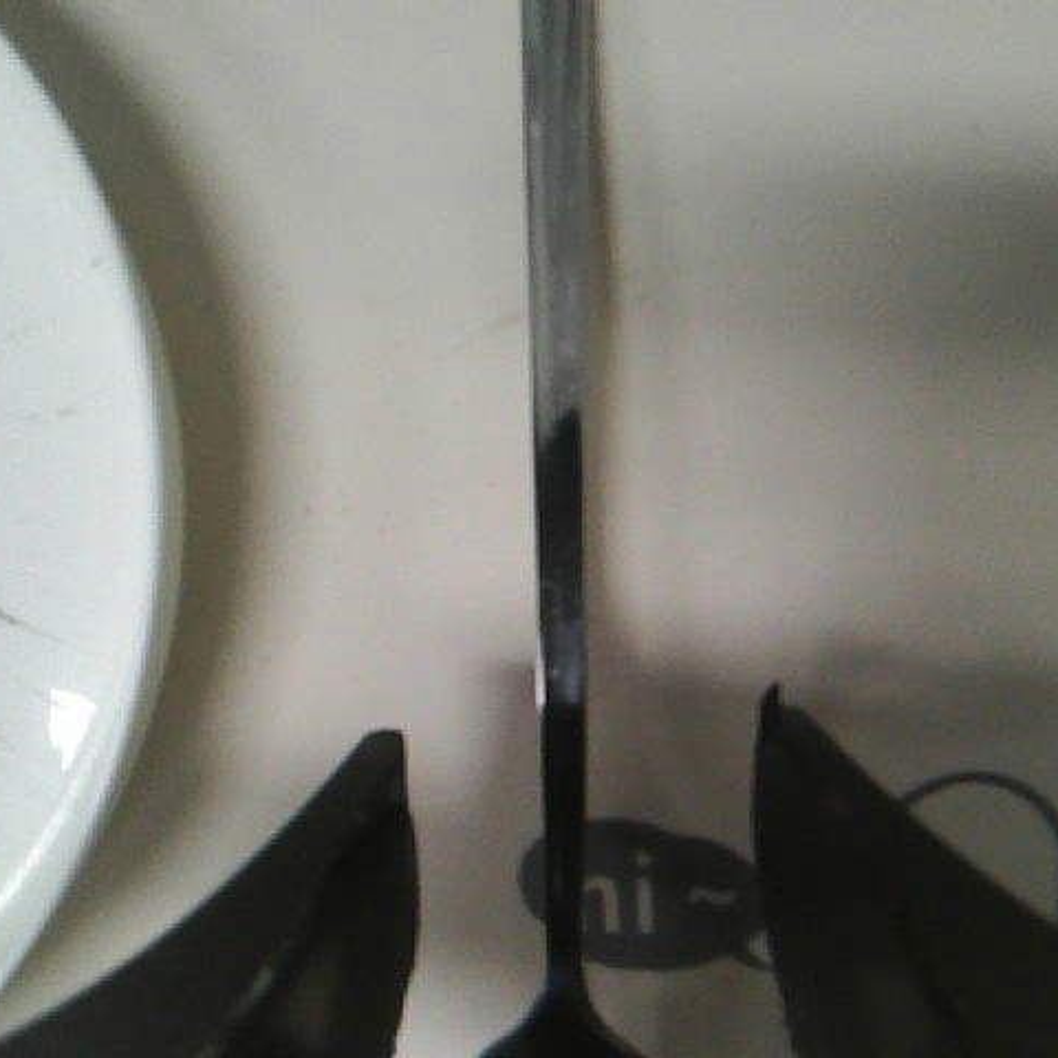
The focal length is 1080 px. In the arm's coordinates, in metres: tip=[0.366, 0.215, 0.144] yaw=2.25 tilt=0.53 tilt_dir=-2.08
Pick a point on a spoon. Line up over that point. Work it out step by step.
Spoon: at (563, 1026)
Where the gripper would land: (630, 774)
Gap right in the image ≈ -0.010 m
Gap up in the image ≈ -0.032 m
Image right, in the arm's axes = (cos(yaw), sin(yaw)) = (cos(2.25), sin(2.25)) = (-0.628, 0.778)
Image up, in the arm's axes = (-sin(yaw), cos(yaw)) = (-0.778, -0.628)
Move = gap right × image right + gap up × image up = -0.010 × (-0.628, 0.778) + (-0.032) × (-0.778, -0.628) = (0.031, 0.012) m
Goal = tip + move = (0.366, 0.215) + (0.031, 0.012) = (0.397, 0.227) m
Length of the move = √(0.031² + 0.012²) = 0.033 m
Already lined up (within 0.02 m)? 0.033 ≥ 0.02, so no
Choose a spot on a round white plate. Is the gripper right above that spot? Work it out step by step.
Round white plate: at (20, 479)
Where the gripper would land: (630, 774)
Gap right in the image ≈ -0.081 m
Gap up in the image ≈ 0.041 m
Image right, in the arm's axes = (cos(yaw), sin(yaw)) = (cos(2.25), sin(2.25)) = (-0.628, 0.778)
Image up, in the arm's axes = (-sin(yaw), cos(yaw)) = (-0.778, -0.628)
Move = gap right × image right + gap up × image up = -0.081 × (-0.628, 0.778) + 0.041 × (-0.778, -0.628) = (0.019, -0.089) m
Goal = tip + move = (0.366, 0.215) + (0.019, -0.089) = (0.385, 0.126) m
Length of the move = √(0.019² + (-0.089)²) = 0.091 m
Lined up (within 0.02 m)? 0.091 ≥ 0.02, so no
